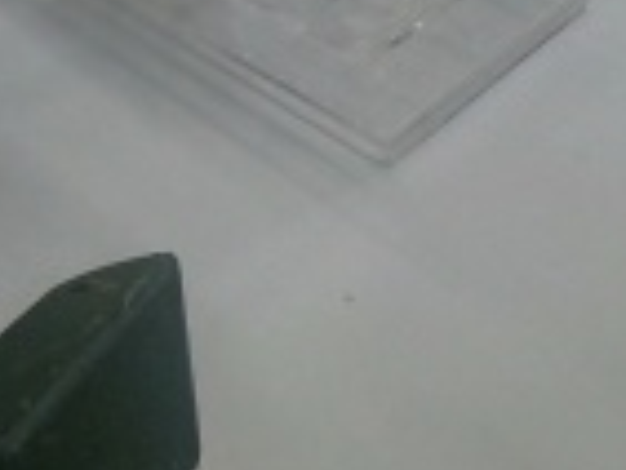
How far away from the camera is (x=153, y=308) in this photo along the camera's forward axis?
3.66 inches

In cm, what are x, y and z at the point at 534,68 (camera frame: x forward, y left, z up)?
(25.4, -5.9, 4.4)

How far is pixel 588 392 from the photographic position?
18.5 centimetres

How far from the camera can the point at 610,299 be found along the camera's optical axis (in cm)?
19.9

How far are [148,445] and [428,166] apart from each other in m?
0.156

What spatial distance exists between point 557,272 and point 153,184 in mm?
103

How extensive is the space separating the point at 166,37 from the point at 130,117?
0.111ft

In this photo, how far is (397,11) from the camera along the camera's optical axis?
0.223 meters

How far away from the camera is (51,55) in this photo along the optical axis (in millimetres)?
293

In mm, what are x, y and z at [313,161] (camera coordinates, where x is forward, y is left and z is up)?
(245, -1, 18)

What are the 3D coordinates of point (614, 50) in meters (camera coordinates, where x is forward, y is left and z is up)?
(0.252, -0.081, 0.049)

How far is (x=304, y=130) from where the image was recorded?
253 mm

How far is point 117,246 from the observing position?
0.777ft

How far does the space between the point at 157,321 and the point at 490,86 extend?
0.573 feet

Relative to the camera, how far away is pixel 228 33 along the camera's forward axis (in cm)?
27.5

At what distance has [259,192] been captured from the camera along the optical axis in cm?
24.1

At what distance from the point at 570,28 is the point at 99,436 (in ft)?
0.700
